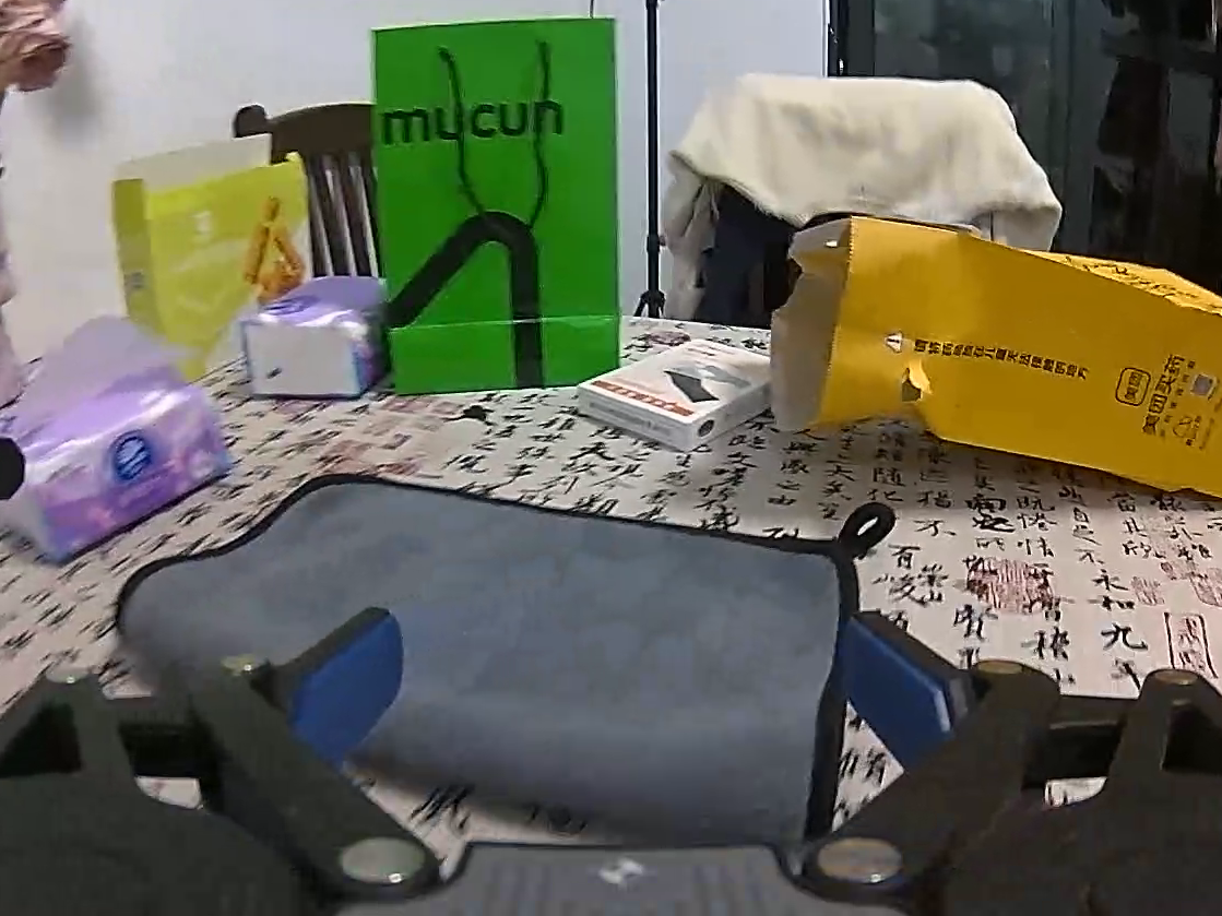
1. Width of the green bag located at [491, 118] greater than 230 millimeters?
No.
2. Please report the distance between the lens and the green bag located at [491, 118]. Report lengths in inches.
Its depth is about 20.8 inches.
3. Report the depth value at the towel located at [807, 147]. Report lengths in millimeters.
Estimated at 1317 millimeters.
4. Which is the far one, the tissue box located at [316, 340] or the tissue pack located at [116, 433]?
The tissue box is the more distant one.
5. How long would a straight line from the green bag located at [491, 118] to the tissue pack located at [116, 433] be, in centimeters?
Estimated: 32.3 centimeters.
